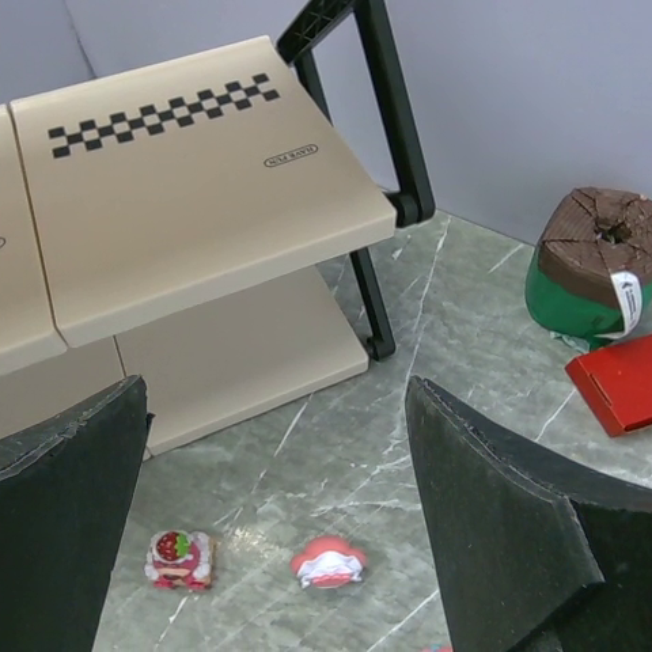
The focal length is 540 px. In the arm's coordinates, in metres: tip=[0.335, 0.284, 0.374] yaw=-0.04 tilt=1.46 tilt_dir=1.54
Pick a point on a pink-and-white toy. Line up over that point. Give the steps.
Pink-and-white toy: pixel (330, 563)
Spot straight below the gripper: (305, 572)
Gap right in the image ≈ 0.020 m
Gap up in the image ≈ 0.006 m
Image right, in the arm's axes = (cos(yaw), sin(yaw)) = (cos(-0.04), sin(-0.04)) = (0.999, -0.040)
Image up, in the arm's axes = (-sin(yaw), cos(yaw)) = (0.040, 0.999)
Move = gap right * image right + gap up * image up = 0.020 * (0.999, -0.040) + 0.006 * (0.040, 0.999) = (0.020, 0.005) m
New position = tip + move = (0.335, 0.284) + (0.020, 0.005) = (0.355, 0.289) m
Distance to move = sqrt(0.020^2 + 0.005^2) = 0.021 m
Lined up before the move (within 0.02 m)? 0.021 >= 0.02, so no
